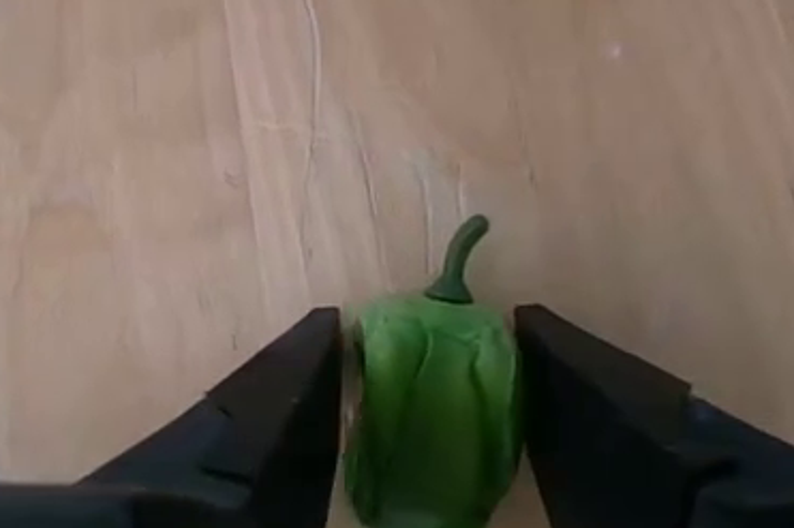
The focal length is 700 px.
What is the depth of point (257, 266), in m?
0.113
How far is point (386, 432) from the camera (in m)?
0.085
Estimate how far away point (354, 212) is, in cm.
11.3
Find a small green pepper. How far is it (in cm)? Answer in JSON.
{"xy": [431, 426], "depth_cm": 8.5}
